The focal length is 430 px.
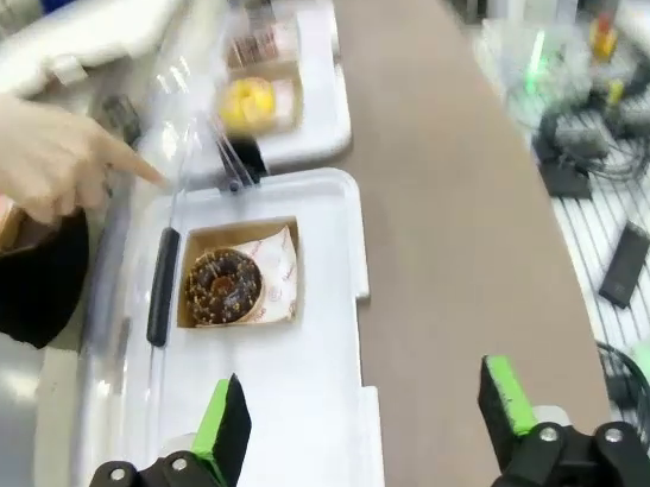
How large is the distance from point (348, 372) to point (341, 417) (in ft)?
0.157

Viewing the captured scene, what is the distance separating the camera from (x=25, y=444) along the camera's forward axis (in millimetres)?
1348

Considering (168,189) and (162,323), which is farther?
(168,189)

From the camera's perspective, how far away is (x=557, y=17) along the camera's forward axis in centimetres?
73.6

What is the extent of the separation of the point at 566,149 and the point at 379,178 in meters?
0.392

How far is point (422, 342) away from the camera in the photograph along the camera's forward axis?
0.442 meters

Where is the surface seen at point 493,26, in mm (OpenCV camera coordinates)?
(423, -545, 930)

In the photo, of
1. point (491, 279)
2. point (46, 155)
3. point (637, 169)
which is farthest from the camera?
point (637, 169)

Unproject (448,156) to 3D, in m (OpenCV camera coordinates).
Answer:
(0.167, -0.118, 0.559)

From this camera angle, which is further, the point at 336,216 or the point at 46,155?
the point at 336,216

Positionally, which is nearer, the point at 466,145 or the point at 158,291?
the point at 158,291

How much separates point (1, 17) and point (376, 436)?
4.673 m

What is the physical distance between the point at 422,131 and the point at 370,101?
10.4cm

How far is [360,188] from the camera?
0.556 meters

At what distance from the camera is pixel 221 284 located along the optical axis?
485 mm

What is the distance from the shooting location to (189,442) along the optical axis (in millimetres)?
111

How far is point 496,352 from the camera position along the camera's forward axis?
1.380 feet

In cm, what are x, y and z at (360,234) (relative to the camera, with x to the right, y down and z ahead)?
(4.1, -1.0, 49.2)

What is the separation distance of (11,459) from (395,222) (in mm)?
1883

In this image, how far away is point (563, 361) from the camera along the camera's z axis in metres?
0.400

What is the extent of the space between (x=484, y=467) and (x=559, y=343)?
154 mm

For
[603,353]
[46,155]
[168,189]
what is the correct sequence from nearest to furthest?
1. [46,155]
2. [168,189]
3. [603,353]

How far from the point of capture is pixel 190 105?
441 millimetres
